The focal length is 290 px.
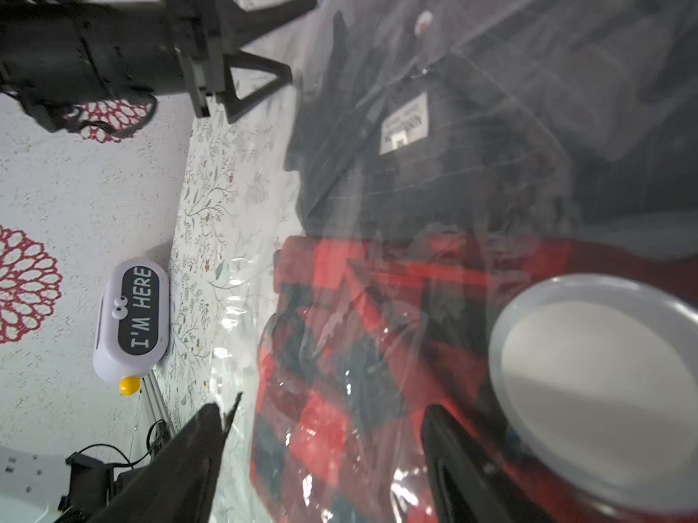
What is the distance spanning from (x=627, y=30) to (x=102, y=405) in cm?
87.4

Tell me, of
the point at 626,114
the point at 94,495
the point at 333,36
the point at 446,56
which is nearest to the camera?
the point at 626,114

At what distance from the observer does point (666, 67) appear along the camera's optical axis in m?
0.093

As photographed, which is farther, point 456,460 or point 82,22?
point 82,22

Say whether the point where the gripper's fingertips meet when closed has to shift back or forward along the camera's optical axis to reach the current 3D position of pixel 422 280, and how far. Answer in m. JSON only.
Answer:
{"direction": "forward", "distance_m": 0.040}

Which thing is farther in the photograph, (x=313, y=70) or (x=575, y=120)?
(x=313, y=70)

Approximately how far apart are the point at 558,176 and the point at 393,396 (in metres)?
0.106

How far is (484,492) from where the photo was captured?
6.6 cm

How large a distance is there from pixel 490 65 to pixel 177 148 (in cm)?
67.0

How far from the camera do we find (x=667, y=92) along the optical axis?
93mm

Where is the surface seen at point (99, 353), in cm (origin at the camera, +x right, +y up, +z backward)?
(-41.7, -14.3, -45.2)

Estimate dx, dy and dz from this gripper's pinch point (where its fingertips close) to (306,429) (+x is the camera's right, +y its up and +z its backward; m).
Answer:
(-0.019, -0.046, -0.082)

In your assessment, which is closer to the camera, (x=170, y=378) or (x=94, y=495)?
(x=94, y=495)

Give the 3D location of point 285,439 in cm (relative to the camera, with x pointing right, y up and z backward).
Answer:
(-4.3, -10.8, -18.9)

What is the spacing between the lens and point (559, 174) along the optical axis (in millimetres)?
107

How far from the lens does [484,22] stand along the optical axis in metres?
0.131

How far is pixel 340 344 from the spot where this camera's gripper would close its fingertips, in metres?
0.071

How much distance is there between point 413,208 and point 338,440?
4.77 inches

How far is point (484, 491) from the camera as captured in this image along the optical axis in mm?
66

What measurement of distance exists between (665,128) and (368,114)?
0.422 ft

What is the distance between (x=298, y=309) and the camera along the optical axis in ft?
0.650

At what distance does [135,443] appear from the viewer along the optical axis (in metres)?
0.620

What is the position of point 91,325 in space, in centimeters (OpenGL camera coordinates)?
(-53.1, -12.3, -55.6)

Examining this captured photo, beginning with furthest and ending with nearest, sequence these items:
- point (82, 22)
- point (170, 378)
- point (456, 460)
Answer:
point (170, 378)
point (82, 22)
point (456, 460)

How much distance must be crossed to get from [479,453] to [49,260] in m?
0.727

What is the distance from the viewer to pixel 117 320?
46.1 cm

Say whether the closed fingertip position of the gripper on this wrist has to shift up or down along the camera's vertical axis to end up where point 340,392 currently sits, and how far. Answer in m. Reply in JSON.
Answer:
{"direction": "down", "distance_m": 0.019}
